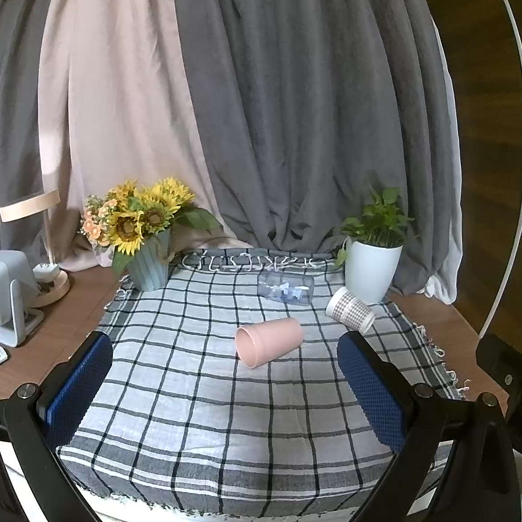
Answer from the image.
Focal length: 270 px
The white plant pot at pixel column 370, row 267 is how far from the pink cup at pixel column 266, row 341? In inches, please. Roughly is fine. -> 12 in
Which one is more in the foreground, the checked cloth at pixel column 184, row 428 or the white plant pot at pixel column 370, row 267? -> the checked cloth
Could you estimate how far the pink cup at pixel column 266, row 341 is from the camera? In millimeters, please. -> 415 mm
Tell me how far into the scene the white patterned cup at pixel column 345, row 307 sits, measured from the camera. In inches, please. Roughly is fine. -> 20 in
